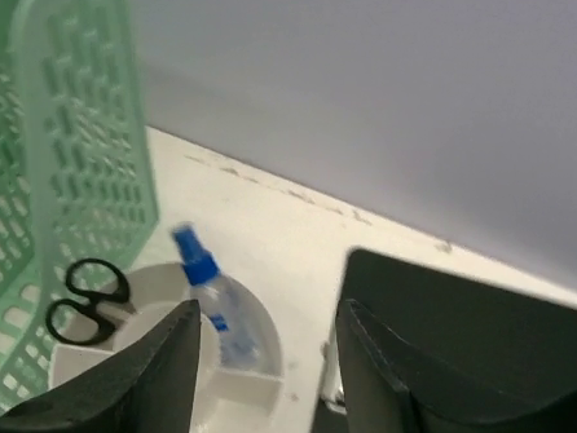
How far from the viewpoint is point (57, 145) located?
28.7cm

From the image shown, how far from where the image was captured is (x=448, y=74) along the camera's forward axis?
37.9cm

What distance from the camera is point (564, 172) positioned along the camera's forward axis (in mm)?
405

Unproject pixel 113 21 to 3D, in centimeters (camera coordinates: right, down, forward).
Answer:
(-10.1, -11.2, 29.2)

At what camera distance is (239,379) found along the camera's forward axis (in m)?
0.324

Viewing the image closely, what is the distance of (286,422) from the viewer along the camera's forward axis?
397mm

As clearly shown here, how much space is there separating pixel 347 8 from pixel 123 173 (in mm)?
202

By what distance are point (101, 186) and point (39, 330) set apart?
10.9 centimetres

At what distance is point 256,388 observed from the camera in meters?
0.327

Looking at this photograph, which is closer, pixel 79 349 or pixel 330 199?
pixel 79 349

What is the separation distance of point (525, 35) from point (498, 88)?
1.70 inches

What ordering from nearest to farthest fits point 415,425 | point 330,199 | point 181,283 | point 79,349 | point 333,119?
point 415,425, point 79,349, point 181,283, point 333,119, point 330,199

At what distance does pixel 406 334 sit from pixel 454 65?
0.749 ft

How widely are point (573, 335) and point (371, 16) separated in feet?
1.123

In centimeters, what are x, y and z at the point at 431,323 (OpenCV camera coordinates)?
(12.9, 9.7, 46.0)

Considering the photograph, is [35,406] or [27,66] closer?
[35,406]

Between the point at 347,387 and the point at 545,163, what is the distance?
13.84 inches

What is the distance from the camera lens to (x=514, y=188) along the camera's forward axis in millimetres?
434

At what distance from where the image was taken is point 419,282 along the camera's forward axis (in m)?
0.483

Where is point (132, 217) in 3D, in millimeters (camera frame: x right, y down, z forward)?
(-131, 1, 425)

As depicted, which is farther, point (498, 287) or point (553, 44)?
point (498, 287)

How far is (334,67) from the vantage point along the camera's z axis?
1.349ft

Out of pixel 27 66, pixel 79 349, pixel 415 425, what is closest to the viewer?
pixel 415 425
